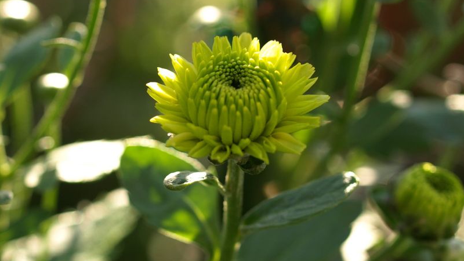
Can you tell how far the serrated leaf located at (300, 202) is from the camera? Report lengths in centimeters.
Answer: 22 cm.
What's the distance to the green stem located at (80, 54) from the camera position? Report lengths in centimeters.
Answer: That's 25 cm.
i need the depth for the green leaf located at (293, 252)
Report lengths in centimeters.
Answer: Around 26 cm.
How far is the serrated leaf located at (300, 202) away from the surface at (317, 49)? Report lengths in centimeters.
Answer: Approximately 8 cm.
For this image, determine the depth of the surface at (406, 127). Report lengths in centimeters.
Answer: That's 30 cm.
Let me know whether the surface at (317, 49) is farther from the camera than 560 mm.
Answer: No
